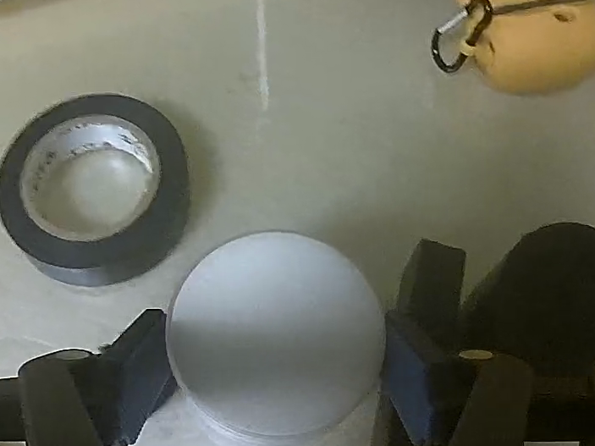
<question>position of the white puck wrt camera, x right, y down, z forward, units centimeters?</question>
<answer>0.0, 3.5, 13.9</answer>
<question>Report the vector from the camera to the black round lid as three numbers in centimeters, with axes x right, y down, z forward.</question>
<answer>8.5, 3.3, 16.7</answer>
